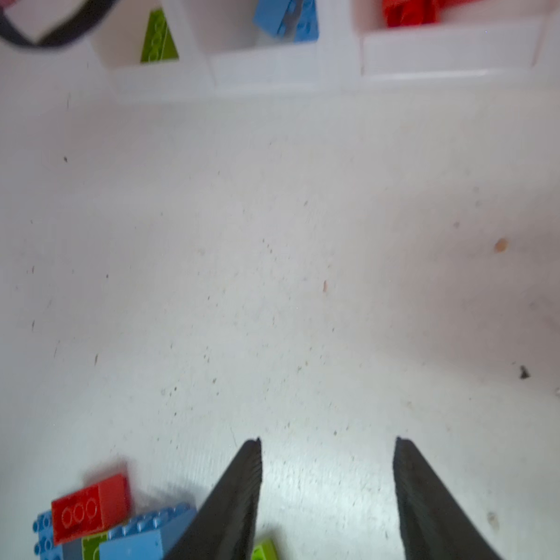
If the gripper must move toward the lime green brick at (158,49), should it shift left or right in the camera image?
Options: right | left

left

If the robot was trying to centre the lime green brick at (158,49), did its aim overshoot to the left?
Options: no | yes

no

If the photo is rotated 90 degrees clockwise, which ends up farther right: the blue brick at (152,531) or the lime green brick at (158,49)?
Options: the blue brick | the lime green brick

the lime green brick

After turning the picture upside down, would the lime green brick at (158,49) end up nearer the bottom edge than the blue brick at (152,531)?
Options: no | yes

yes

